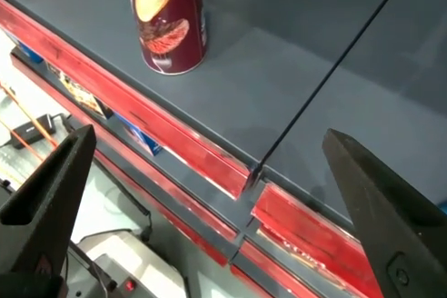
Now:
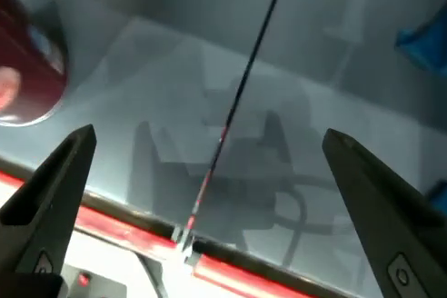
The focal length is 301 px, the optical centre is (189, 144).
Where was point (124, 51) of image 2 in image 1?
[243, 46]
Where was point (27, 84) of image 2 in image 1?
[187, 40]
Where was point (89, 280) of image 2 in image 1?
[134, 286]
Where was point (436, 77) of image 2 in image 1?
out of view
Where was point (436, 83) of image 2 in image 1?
out of view
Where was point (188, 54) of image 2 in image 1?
[288, 55]
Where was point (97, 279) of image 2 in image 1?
[143, 288]
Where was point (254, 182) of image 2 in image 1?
[320, 146]
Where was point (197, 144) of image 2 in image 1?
[281, 112]
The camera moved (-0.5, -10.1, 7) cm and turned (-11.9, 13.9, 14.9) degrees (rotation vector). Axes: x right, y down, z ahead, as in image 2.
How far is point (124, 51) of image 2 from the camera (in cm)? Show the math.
Same point in image 1: (243, 46)
Lens distortion: small
With the camera's turn undone = (243, 46) rotated by (11.9, -13.9, -14.9) degrees = (133, -31)
Shift in y = -31 − 51 = -82 px
Pixels from centre = -31 − 144 = -175 px
Depth = (focal length × move down − pixels from centre × move ahead) ÷ shift = (301 × (-10.1) − (-175) × 7) ÷ (-82) = (-3040.1 − (-1225)) ÷ (-82) = -1815.1 ÷ (-82) = 22.1 cm
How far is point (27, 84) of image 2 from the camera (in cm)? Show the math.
Same point in image 1: (187, 40)
Lens distortion: small
With the camera's turn undone = (187, 40) rotated by (11.9, -13.9, -14.9) degrees = (69, -28)
Shift in y = -28 − 84 = -112 px
Pixels from centre = -28 − 144 = -172 px
Depth = (focal length × move down − pixels from centre × move ahead) ÷ shift = (301 × (-10.1) − (-172) × 7) ÷ (-112) = (-3040.1 − (-1204)) ÷ (-112) = -1836.1 ÷ (-112) = 16.4 cm
